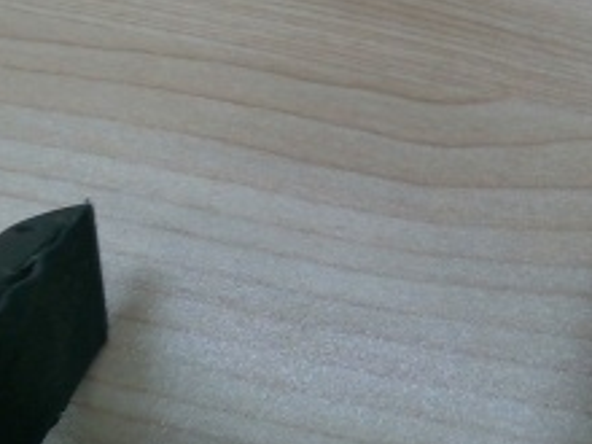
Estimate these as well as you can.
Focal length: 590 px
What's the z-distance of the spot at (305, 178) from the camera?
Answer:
0.110 meters
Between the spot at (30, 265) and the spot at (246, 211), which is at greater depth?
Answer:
the spot at (246, 211)
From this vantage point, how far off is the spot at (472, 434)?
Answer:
0.091 meters
